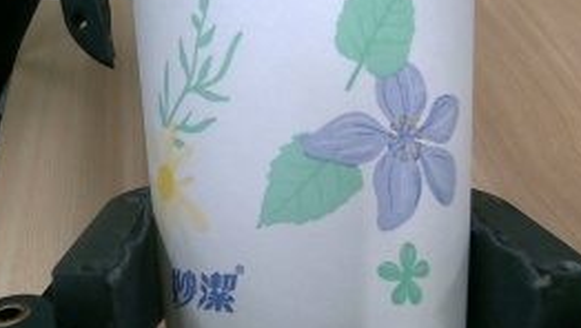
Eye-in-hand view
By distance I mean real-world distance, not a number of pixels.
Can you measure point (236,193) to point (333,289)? I'd say 20 mm.
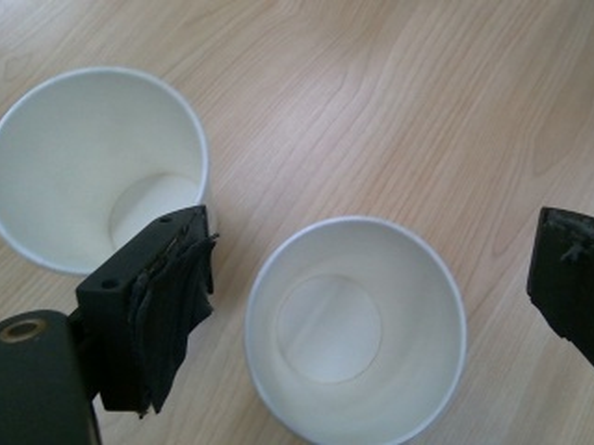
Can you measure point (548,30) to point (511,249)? I'd say 158 mm.
